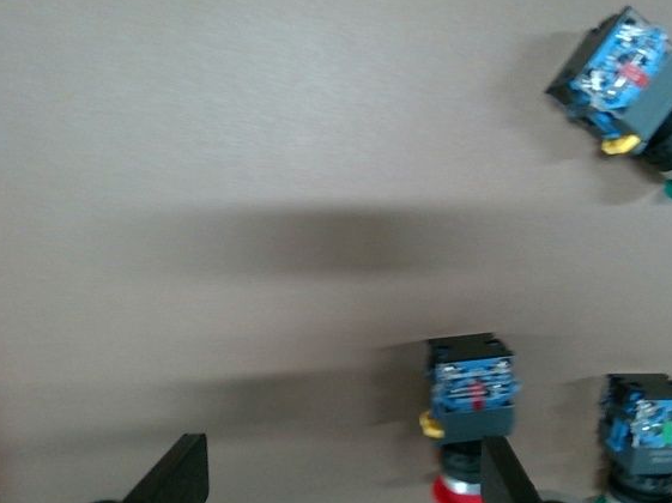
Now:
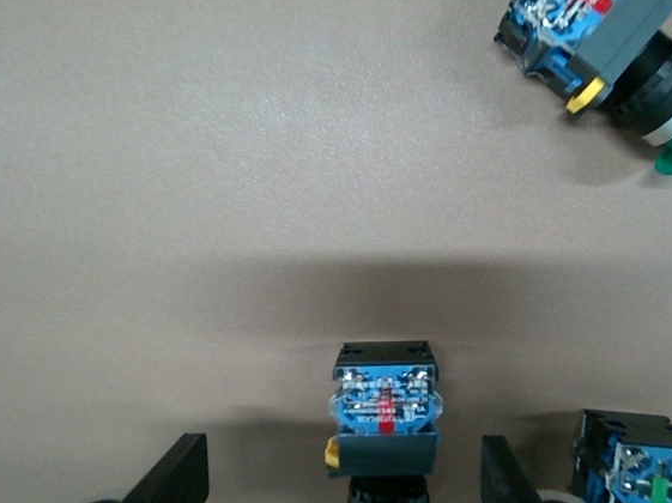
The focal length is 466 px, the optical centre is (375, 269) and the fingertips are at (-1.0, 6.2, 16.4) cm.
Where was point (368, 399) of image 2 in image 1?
[464, 386]
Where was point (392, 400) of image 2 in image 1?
[482, 385]
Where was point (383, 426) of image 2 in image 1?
[476, 404]
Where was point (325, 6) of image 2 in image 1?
[392, 61]
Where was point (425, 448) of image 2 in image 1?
[507, 417]
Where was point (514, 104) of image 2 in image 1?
[558, 143]
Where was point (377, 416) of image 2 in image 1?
[471, 397]
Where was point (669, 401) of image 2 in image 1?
[667, 363]
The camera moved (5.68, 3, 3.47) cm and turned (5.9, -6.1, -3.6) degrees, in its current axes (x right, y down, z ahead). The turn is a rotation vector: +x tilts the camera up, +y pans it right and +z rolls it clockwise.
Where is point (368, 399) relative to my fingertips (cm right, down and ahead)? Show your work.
Match in image 1: (464, 386)
Lens distortion: small
With the camera's turn undone = (464, 386) rotated by (-5.9, 6.1, 3.6) degrees = (511, 450)
Shift in x = 511 − 368 = 143 px
Pixels from centre = 511 − 375 = 136 px
Depth = (focal length × move right − pixels from centre × move ahead) / shift = (466 × 5.68 − 136 × 3.47) / 143 = (2646.88 − 471.92) / 143 = 2174.96 / 143 = 15.2 cm
Right of the camera = (x − centre x) × depth / focal length = (368 − 375) × 15.2 / 466 = -0.2 cm
Down from the camera = (y − centre y) × depth / focal length = (399 − 269) × 15.2 / 466 = 4.2 cm
From the fingertips = (right, down, depth) − fingertips = (-0.2, 4.2, 15.2) − (-1.0, 6.2, 16.4) = (0.8, -2.0, -1.2) cm
Between the fingers? no
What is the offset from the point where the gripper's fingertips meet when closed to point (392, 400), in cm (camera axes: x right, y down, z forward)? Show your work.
Match in image 1: (482, 385)
Lens distortion: small
With the camera's turn undone = (482, 385) rotated by (-5.9, 6.1, 3.6) degrees = (531, 451)
Shift in x = 531 − 392 = 139 px
Pixels from centre = 531 − 375 = 156 px
Depth = (focal length × move right − pixels from centre × move ahead) / shift = (466 × 5.68 − 156 × 3.47) / 139 = (2646.88 − 541.32) / 139 = 2105.56 / 139 = 15.1 cm
Right of the camera = (x − centre x) × depth / focal length = (392 − 375) × 15.1 / 466 = 0.6 cm
Down from the camera = (y − centre y) × depth / focal length = (400 − 269) × 15.1 / 466 = 4.2 cm
From the fingertips = (right, down, depth) − fingertips = (0.6, 4.2, 15.1) − (-1.0, 6.2, 16.4) = (1.6, -2.0, -1.3) cm
Between the fingers? no
